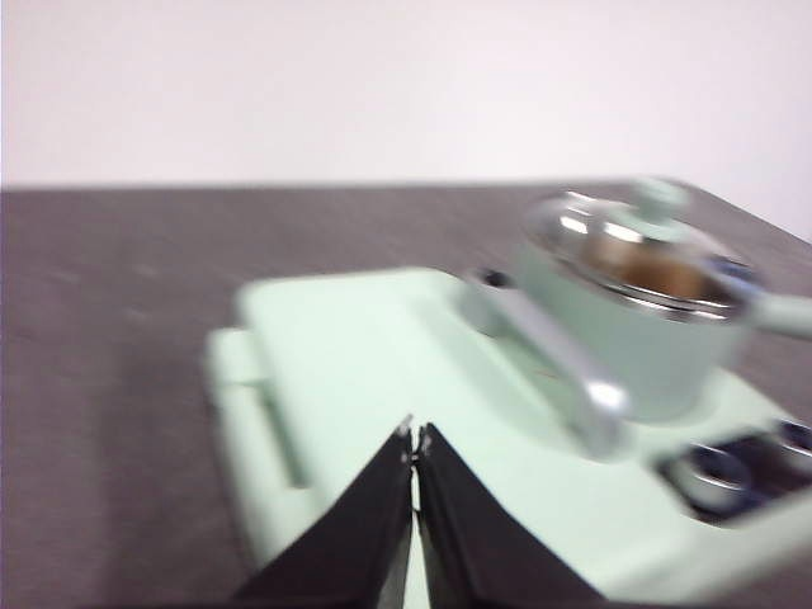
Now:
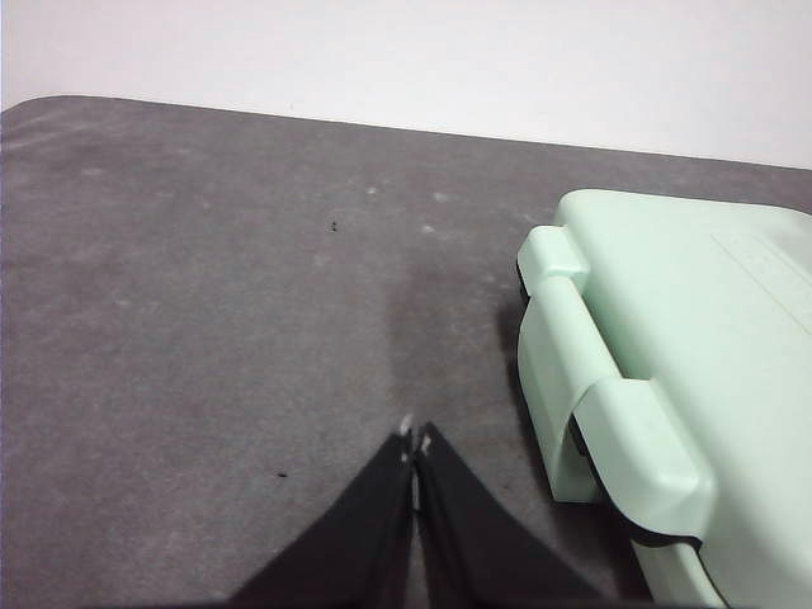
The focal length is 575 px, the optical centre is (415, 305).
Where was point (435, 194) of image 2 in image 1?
[141, 269]
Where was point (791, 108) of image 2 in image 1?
[459, 136]
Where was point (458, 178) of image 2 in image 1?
[166, 243]
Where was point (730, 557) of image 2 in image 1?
out of view
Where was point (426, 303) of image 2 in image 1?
[137, 408]
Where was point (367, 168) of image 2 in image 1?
[59, 246]
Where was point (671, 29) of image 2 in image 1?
[349, 79]
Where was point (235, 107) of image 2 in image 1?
out of view
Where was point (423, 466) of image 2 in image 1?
on the gripper
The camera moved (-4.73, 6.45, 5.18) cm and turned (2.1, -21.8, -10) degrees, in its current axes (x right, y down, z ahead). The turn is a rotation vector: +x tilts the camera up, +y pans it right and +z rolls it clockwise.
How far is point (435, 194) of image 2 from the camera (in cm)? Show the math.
Match in image 1: (141, 269)
Lens distortion: small
With the camera's turn undone = (141, 269) rotated by (-2.1, 21.8, 10) degrees = (385, 268)
Shift in y = 268 − 194 = 74 px
Pixels from centre = 268 − 305 = -37 px
Depth = (focal length × move down − pixels from centre × move ahead) ÷ shift = (575 × 6.45 − (-37) × 5.18) ÷ 74 = (3708.75 − (-191.66)) ÷ 74 = 3900.41 ÷ 74 = 52.7 cm
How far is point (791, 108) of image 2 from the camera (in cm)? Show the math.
Match in image 1: (459, 136)
Lens distortion: small
With the camera's turn undone = (459, 136) rotated by (-2.1, 21.8, 10) degrees = (727, 172)
Shift in x = 727 − 791 = -64 px
Pixels from centre = 727 − 415 = 312 px
Depth = (focal length × move right − pixels from centre × move ahead) ÷ shift = (575 × (-4.73) − 312 × 5.18) ÷ (-64) = (-2719.75 − 1616.16) ÷ (-64) = -4335.91 ÷ (-64) = 67.7 cm
